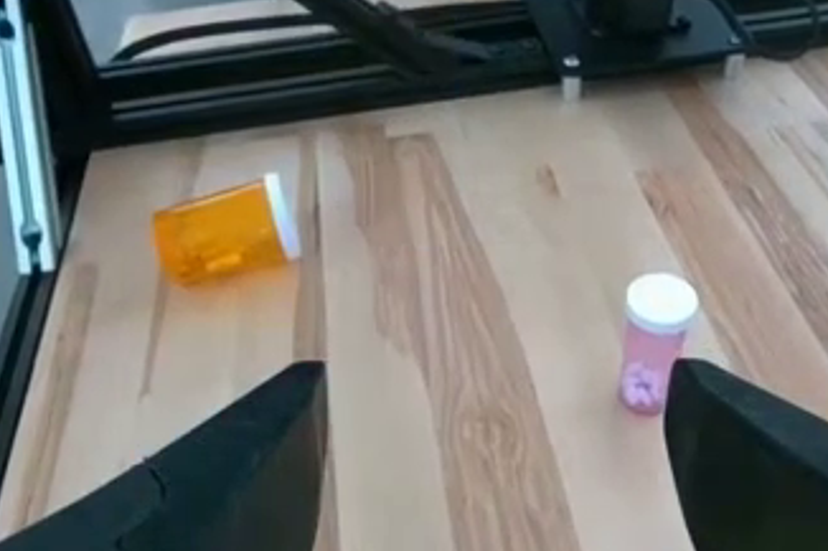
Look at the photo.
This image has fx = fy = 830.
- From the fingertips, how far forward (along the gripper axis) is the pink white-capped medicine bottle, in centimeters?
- 18.8 cm.
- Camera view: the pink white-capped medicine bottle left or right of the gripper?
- Right.
